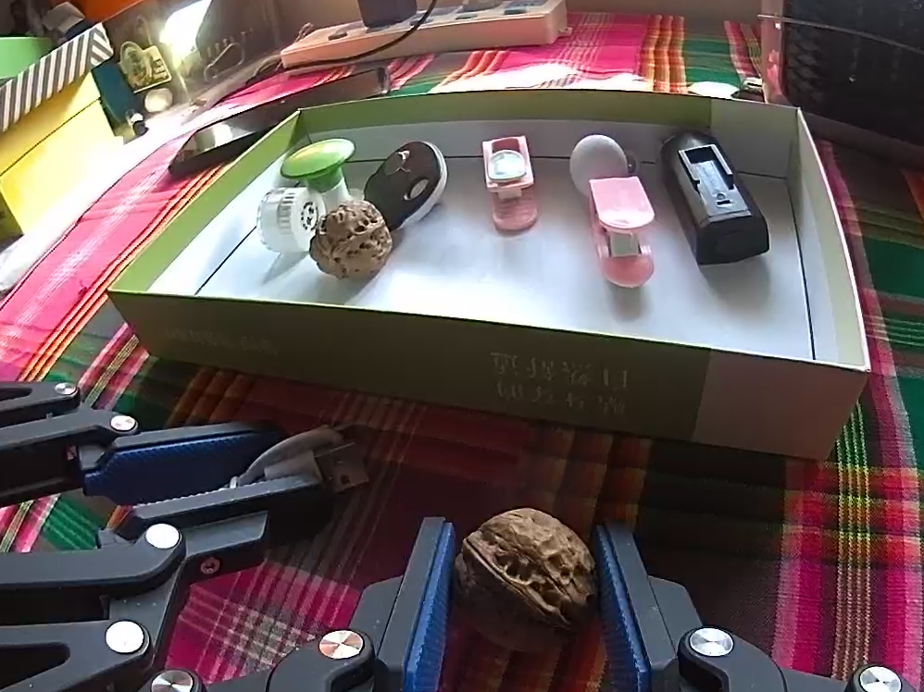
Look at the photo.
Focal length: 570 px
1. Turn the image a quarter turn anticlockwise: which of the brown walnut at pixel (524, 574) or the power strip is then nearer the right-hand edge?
The brown walnut.
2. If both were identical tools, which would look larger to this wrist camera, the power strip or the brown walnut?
The brown walnut.
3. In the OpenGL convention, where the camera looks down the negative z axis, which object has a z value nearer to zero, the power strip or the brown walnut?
The brown walnut.
